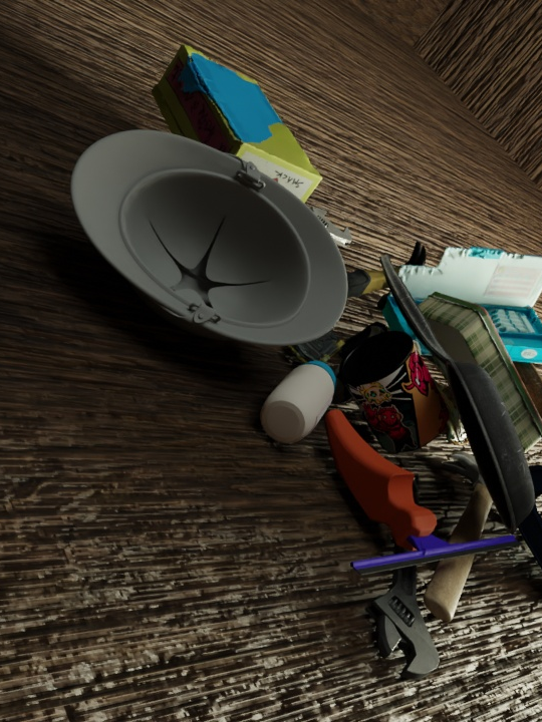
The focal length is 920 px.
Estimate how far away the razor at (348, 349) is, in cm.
102.2
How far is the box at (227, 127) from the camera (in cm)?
104.8
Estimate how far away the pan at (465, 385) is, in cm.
97.7
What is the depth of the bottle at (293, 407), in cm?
88.6
